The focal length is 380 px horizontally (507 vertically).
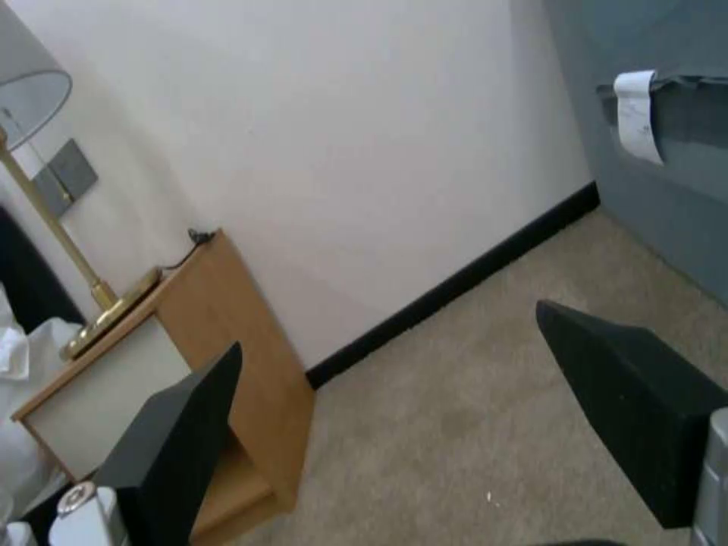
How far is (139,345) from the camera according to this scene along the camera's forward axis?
664mm

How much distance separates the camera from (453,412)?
0.706 m

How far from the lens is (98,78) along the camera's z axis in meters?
0.857

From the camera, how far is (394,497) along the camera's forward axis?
2.135 feet

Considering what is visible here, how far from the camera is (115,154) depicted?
0.907 metres

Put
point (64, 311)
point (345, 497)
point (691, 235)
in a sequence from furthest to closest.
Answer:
point (64, 311) → point (345, 497) → point (691, 235)

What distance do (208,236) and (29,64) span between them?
0.380 meters

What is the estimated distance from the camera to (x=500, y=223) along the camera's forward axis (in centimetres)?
90.0

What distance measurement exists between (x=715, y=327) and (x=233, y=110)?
3.076 feet

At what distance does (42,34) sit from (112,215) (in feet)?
1.080

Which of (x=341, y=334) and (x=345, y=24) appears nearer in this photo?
(x=345, y=24)

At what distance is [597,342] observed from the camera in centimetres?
9.9

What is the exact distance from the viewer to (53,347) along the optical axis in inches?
36.56

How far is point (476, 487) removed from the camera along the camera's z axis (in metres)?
0.572

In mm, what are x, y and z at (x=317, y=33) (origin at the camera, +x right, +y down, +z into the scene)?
(-101, -380, 802)

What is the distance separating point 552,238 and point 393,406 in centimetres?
48.5

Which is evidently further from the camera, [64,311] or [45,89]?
[64,311]

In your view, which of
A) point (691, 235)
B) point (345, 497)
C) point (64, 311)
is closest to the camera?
point (691, 235)

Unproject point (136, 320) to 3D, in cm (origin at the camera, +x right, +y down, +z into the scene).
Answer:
(-39.4, 6.9, 63.8)

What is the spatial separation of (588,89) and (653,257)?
0.263 meters

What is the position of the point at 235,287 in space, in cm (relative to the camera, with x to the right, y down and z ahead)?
(-30.5, 3.5, 88.3)
